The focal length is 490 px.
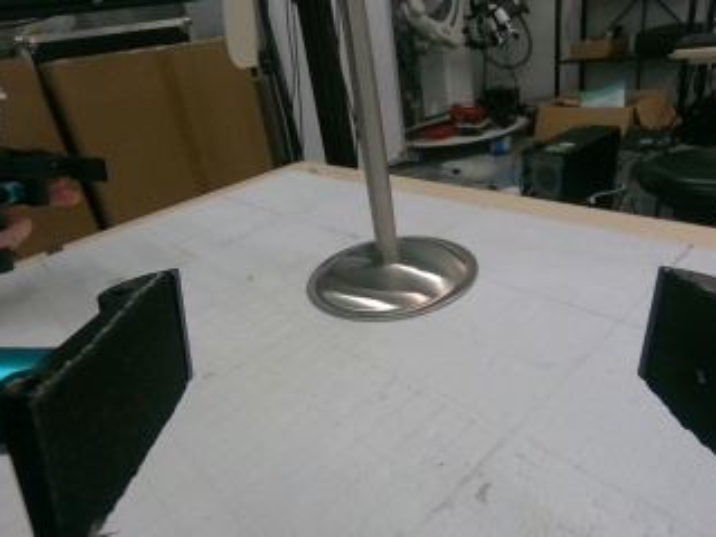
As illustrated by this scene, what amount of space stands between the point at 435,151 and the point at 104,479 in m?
3.478

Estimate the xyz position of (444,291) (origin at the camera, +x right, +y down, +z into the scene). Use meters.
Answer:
(0.066, 0.018, 0.375)

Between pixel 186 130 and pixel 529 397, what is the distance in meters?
1.999

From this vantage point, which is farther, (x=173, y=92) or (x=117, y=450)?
(x=173, y=92)

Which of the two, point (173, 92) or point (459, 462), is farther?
point (173, 92)

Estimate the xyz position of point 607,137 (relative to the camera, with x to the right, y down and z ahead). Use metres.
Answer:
(0.945, -0.496, 1.826)

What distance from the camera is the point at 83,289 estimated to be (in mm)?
509

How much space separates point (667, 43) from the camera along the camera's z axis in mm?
2768

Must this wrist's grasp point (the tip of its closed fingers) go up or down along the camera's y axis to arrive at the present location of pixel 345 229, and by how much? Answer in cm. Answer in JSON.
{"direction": "up", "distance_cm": 5.0}

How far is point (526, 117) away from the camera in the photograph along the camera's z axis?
10.886ft

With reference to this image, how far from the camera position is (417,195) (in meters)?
0.602

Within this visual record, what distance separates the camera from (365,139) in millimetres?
367

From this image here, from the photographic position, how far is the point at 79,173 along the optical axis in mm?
440

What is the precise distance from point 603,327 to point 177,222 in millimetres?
540

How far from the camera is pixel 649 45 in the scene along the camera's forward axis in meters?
2.852

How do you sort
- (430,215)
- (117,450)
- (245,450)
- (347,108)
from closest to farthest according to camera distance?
1. (117,450)
2. (245,450)
3. (430,215)
4. (347,108)

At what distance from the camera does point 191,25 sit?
233.1 centimetres

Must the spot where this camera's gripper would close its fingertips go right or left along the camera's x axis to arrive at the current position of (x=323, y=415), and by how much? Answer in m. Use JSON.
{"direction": "left", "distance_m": 0.030}

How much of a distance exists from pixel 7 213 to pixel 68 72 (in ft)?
5.215

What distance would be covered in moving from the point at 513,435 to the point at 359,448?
8.0cm

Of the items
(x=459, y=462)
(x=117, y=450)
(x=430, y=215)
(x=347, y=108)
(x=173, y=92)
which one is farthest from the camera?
(x=173, y=92)

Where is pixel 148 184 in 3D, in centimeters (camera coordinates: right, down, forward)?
(-83.5, -33.6, 194.5)

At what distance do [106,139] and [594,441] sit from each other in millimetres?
1993

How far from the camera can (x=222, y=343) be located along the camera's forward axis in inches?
14.56

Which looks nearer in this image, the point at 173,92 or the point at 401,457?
the point at 401,457

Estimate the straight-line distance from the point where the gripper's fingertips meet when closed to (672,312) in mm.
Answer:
53

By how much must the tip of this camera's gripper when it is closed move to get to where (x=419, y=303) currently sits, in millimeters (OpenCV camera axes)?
(37, 20, 255)
